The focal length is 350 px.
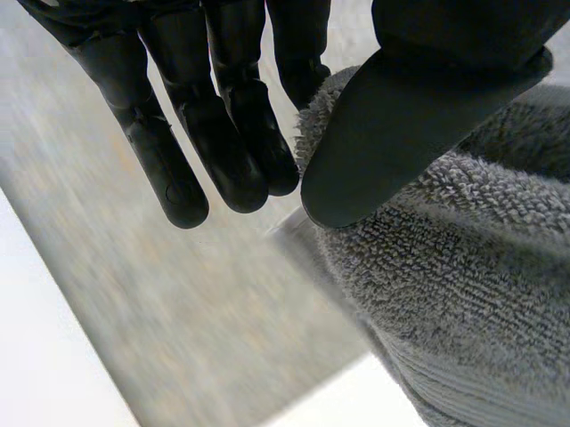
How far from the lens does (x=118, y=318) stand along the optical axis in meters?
0.656

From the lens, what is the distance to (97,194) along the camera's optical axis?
2.192ft

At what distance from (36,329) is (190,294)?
24.5 centimetres

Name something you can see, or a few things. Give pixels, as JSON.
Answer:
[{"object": "towel", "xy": [463, 294]}]

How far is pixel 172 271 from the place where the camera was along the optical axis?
0.673 m

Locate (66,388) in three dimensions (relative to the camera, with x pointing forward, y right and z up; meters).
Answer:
(0.516, -0.327, -0.257)

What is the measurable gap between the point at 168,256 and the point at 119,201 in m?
0.142

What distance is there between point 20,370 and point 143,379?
0.235m

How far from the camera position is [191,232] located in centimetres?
68.3

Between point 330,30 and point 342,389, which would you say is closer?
point 342,389

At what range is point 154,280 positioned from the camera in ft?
2.192

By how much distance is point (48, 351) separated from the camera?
1.731 feet

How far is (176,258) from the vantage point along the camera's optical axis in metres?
0.676

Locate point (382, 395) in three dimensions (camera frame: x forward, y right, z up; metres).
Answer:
(0.541, 0.151, -0.280)

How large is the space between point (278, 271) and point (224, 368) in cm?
21.2

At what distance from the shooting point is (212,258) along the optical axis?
2.242 feet
